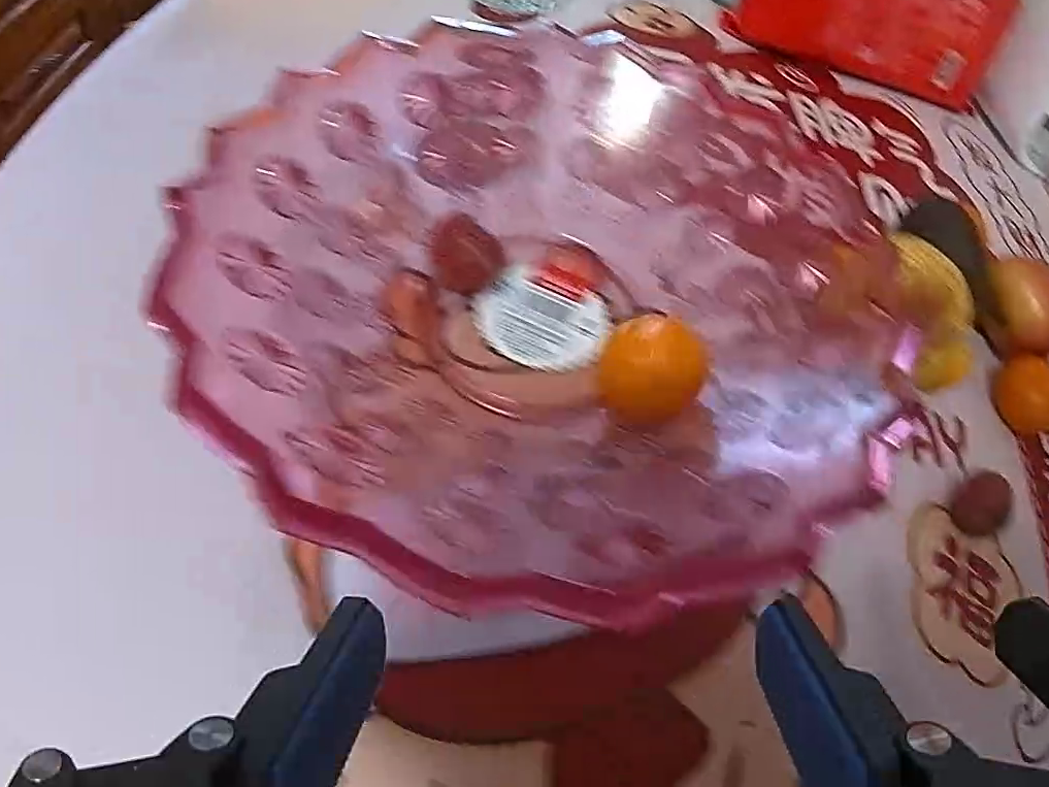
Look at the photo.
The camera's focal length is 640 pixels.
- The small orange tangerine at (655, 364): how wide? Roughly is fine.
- 4 cm.
